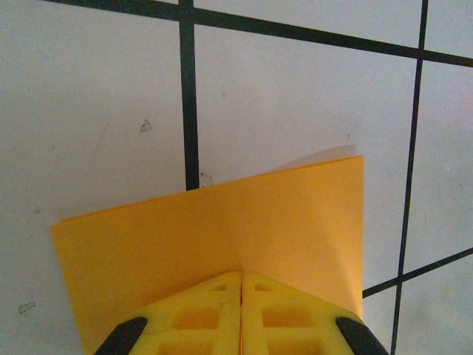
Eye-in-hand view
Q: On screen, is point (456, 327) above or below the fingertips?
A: below
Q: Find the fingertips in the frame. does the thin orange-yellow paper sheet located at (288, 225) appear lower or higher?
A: higher
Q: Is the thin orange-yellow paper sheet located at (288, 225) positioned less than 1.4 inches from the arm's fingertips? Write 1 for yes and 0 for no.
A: 1
